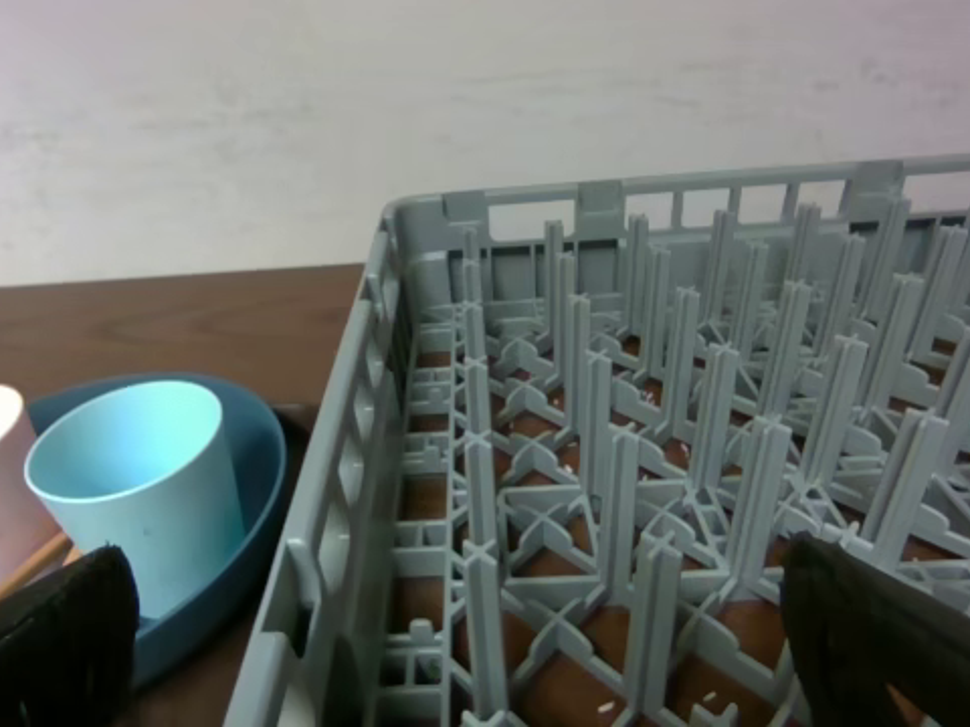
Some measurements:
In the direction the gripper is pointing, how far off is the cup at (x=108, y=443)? 174 mm.
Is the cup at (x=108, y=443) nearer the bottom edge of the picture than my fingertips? No.
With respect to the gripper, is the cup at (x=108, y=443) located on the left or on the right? Left.
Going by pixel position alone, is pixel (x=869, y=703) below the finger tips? Yes.
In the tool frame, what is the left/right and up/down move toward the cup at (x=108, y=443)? Left 150 mm; down 82 mm.
